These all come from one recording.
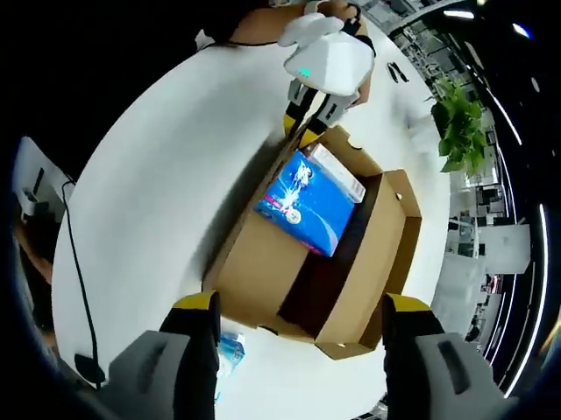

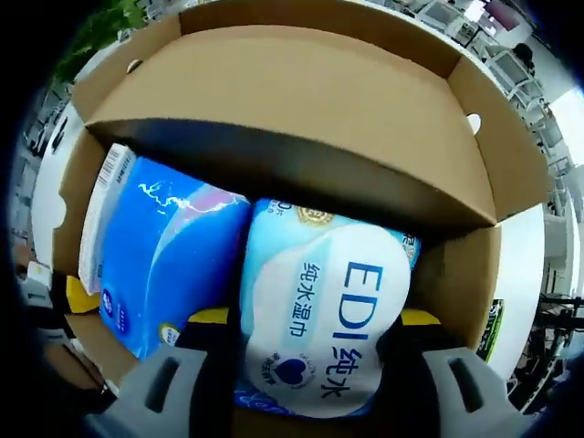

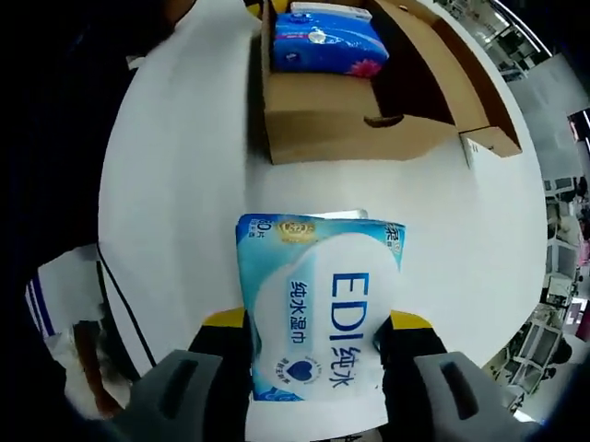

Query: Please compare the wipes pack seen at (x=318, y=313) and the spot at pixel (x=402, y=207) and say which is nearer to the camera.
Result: the wipes pack seen at (x=318, y=313)
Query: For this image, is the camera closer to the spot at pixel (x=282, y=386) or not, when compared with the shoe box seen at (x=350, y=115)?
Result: yes
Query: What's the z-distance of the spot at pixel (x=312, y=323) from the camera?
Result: approximately 78 mm
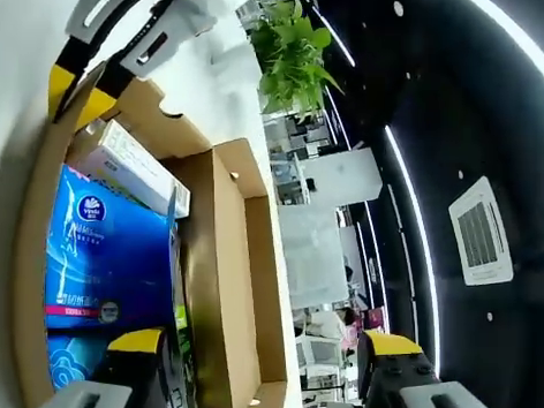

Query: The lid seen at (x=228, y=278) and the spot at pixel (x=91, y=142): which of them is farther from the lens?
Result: the lid seen at (x=228, y=278)
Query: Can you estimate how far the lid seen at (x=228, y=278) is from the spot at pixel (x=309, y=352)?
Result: approximately 2452 mm
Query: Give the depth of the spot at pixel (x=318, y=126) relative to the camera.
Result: approximately 5474 mm
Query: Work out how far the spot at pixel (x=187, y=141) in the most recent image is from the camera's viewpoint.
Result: approximately 240 mm
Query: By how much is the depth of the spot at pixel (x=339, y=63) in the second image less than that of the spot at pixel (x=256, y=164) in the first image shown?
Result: 203 mm
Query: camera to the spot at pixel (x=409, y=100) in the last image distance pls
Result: approximately 3026 mm
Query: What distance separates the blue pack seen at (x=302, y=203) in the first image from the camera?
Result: approximately 243 mm
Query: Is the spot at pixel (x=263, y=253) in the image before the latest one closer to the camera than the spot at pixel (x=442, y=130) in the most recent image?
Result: yes
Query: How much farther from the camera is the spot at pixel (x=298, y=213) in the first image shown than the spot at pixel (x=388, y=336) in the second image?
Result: 164 mm
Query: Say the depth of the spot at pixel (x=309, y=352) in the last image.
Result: approximately 2165 mm
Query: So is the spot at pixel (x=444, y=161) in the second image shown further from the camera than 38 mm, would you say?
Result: yes
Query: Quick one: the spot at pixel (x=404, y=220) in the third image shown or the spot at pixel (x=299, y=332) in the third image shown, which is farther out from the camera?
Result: the spot at pixel (x=404, y=220) in the third image shown
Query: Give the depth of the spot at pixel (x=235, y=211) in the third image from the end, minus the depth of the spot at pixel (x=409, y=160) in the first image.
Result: -433 mm
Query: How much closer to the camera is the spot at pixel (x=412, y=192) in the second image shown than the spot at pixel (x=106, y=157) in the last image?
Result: 78 mm
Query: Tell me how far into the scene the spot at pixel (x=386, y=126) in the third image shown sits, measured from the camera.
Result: approximately 115 mm
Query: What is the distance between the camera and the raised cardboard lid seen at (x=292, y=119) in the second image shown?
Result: approximately 61 mm
